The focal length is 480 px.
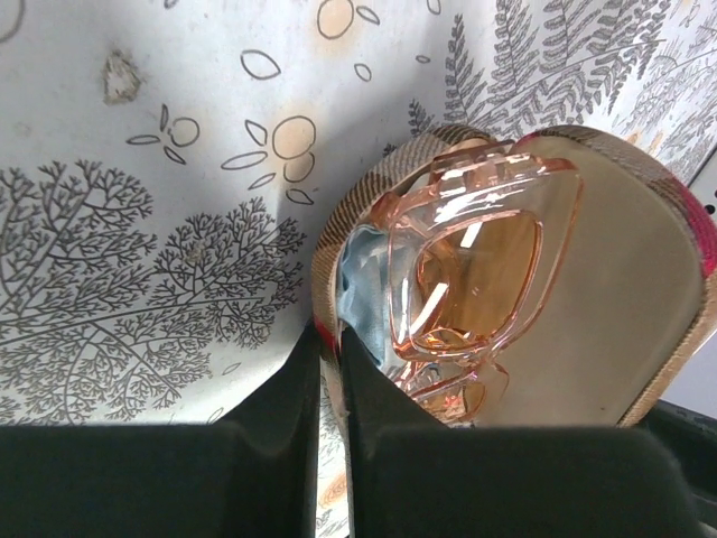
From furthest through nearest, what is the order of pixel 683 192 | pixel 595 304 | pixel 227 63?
1. pixel 595 304
2. pixel 683 192
3. pixel 227 63

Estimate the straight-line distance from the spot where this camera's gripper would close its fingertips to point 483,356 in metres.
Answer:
0.056

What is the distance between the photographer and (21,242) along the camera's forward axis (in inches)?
2.93

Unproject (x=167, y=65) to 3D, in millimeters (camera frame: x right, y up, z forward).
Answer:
(-30, 32, 74)

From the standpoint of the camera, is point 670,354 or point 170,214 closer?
point 170,214

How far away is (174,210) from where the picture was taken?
0.090m

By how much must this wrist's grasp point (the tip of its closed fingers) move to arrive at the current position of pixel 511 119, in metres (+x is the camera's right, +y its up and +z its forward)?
(0.056, 0.068, 0.006)

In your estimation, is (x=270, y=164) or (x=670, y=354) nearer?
(x=270, y=164)

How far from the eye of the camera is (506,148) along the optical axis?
121 millimetres

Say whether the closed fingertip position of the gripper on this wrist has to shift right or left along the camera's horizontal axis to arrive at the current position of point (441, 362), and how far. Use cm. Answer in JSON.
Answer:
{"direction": "right", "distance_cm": 3.5}

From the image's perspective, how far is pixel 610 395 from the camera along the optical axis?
14.0 cm

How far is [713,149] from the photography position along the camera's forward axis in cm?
39.1

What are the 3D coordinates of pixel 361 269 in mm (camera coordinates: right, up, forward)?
(1, 0, 124)

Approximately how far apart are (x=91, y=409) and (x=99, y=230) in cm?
4.8

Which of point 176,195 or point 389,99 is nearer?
point 176,195

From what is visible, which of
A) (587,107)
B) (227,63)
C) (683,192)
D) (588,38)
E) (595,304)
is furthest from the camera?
(587,107)

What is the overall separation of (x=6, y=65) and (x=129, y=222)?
0.031 m

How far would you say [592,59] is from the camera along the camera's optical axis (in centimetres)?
16.7

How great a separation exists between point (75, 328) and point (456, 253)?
0.334 ft

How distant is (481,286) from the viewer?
15.4 cm

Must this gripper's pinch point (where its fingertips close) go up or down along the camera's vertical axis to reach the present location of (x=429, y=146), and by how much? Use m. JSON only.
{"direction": "up", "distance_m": 0.050}

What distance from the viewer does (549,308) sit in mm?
150

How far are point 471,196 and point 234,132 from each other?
0.209 ft

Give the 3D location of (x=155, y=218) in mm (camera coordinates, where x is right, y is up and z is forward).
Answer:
(-38, 10, 89)

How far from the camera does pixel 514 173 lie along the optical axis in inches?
4.93

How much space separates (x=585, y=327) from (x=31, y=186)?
139 mm

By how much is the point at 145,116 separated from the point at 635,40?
183 millimetres
